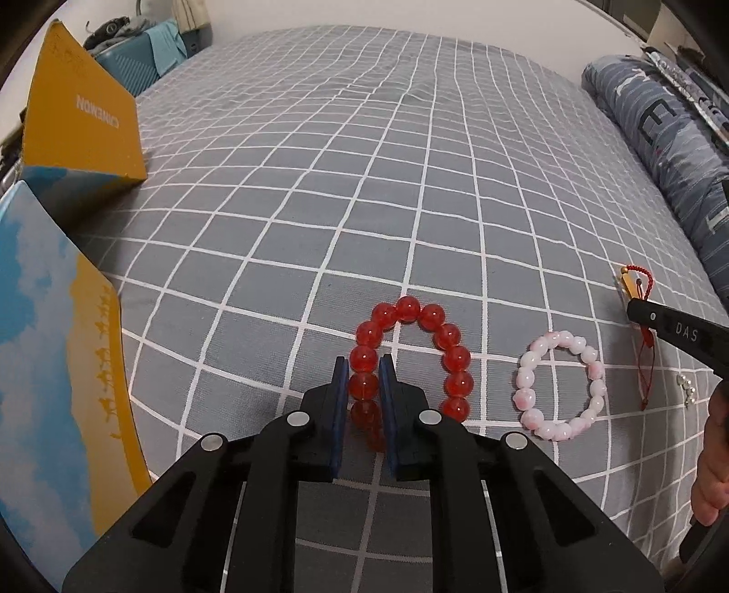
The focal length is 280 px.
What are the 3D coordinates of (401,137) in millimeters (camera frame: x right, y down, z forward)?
(43, -180, 272)

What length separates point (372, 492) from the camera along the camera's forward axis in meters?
0.10

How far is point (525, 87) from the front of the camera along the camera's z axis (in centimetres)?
46.6

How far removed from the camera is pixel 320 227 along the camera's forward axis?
185 millimetres

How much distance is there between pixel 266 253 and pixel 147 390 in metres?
0.11

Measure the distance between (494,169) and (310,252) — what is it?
0.714 ft

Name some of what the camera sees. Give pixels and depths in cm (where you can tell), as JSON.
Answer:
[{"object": "rolled blue-grey quilt", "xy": [661, 137]}, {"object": "red bead bracelet", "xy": [449, 358]}, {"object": "grey checked bed sheet", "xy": [319, 205], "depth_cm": 19.8}]

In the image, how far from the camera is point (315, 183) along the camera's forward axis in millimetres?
214

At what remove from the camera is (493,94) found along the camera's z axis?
0.42m

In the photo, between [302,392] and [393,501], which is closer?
[393,501]

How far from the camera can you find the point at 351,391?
0.12 metres

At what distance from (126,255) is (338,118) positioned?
0.28 m

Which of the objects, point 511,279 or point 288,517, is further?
point 511,279

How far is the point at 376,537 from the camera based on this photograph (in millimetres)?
93

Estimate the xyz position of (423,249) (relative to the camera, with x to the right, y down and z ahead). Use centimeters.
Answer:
(4.0, -3.3, 17.8)

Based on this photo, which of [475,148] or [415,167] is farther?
[475,148]

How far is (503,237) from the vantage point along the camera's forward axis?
0.19m

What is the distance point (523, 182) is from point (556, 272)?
12.6 centimetres
